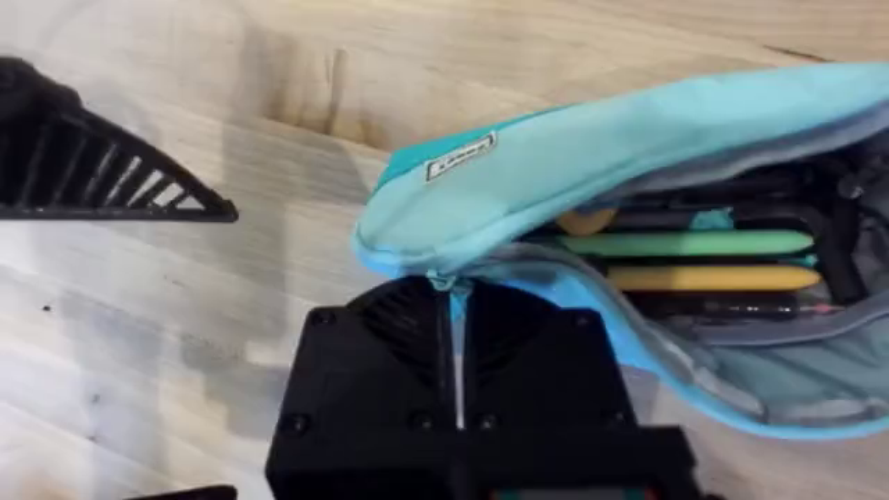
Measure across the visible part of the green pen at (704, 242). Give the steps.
True size ≈ 9.9 cm
Edges: (566, 246), (813, 240)
Size in the image = √((813 − 566)² + (246 − 240)²) = 247 px
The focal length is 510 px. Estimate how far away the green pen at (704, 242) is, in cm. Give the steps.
Distance from the camera = focal length × true size ÷ size in the image = 510 × 9.9 ÷ 247 = 20.4 cm
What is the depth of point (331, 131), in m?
0.276
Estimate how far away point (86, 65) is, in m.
0.307
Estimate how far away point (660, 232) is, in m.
0.220
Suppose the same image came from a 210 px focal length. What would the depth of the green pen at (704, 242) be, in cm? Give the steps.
Distance from the camera = focal length × true size ÷ size in the image = 210 × 9.9 ÷ 247 = 8.4 cm
